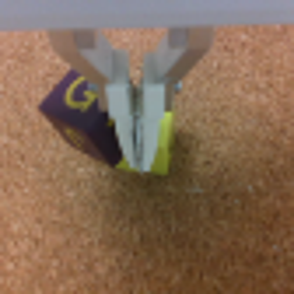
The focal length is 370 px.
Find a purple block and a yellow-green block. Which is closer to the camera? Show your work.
Purple block: pixel (71, 110), depth ≈ 17.8 cm
Yellow-green block: pixel (162, 159), depth ≈ 21.2 cm
Compare the depths: 17.8 < 21.2
Closer to the camera: purple block
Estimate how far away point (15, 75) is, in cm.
27.4
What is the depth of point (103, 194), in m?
0.22
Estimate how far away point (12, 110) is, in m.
0.26
